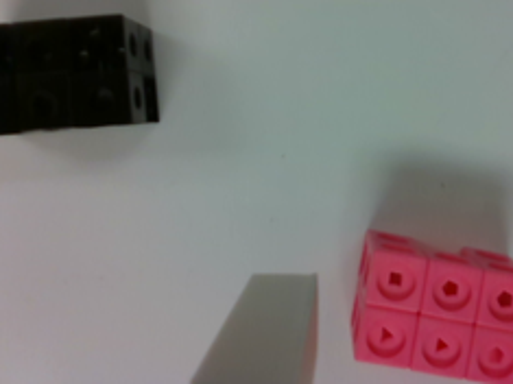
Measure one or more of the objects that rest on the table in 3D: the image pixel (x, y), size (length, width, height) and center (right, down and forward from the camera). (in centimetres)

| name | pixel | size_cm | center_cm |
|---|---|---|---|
| black block | [105, 99] | [2.2, 1.8, 3.5] | [-5.0, -3.5, 25.9] |
| pink block | [394, 267] | [2.2, 2.2, 3.9] | [5.0, 2.7, 25.4] |

